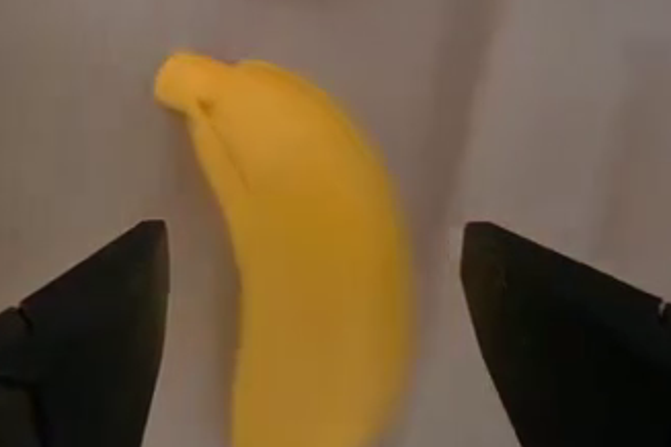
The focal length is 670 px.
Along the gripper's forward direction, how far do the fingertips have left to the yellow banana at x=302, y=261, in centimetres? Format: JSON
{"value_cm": 2.1}
